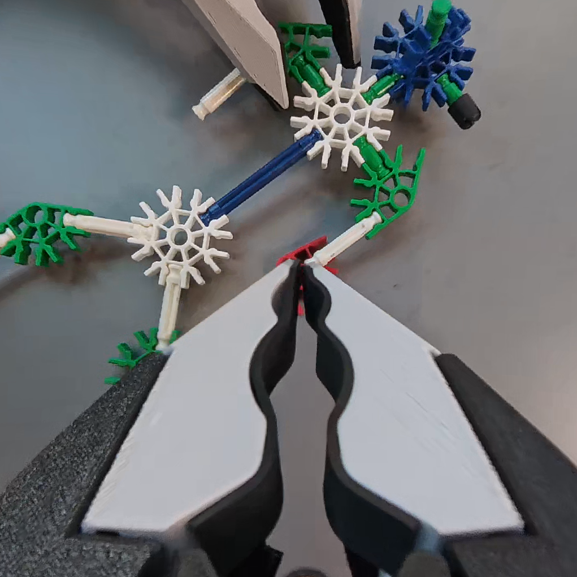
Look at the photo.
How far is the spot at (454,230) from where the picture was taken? 7.2 inches
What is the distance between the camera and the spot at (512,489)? 2.6 inches
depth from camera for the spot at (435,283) 7.1 inches
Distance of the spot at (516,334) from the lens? 6.9 inches
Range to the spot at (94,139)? 7.8 inches
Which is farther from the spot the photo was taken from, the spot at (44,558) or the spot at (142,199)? the spot at (142,199)
